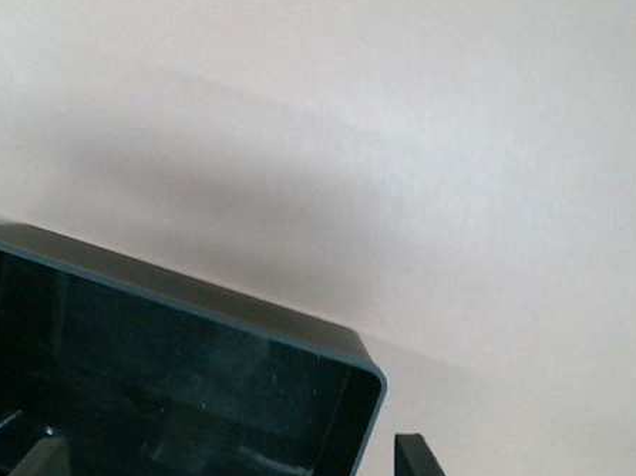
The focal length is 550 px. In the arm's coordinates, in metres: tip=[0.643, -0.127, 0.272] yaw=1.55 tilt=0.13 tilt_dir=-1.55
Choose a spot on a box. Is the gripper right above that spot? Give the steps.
Box: pixel (140, 384)
Where the gripper would land: (297, 277)
Error right in the picture ≈ -0.127 m
Error up in the picture ≈ -0.087 m
Picture right, in the arm's axes = (cos(yaw), sin(yaw)) = (cos(1.55), sin(1.55)) = (0.021, 1.000)
Picture up, in the arm's axes = (-sin(yaw), cos(yaw)) = (-1.000, 0.021)
Move = error right × picture right + error up × picture up = -0.127 × (0.021, 1.000) + (-0.087) × (-1.000, 0.021) = (0.084, -0.129) m
Goal = tip + move = (0.643, -0.127) + (0.084, -0.129) = (0.727, -0.256) m
Distance to move = √(0.084² + (-0.129)²) = 0.154 m
Lined up (within 0.02 m)? 0.154 ≥ 0.02, so no
